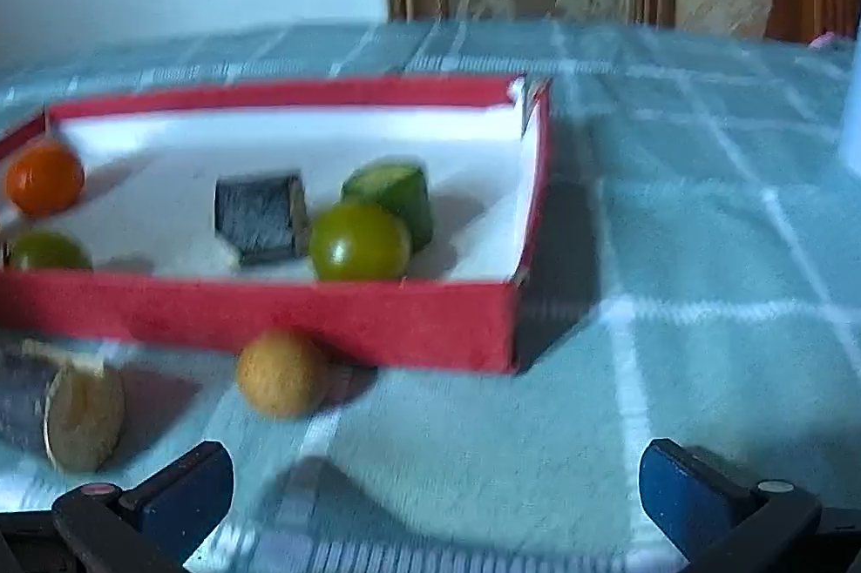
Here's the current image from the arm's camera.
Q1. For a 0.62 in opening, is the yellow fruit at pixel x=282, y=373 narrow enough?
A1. No

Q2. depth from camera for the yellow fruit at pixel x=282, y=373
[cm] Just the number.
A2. 18

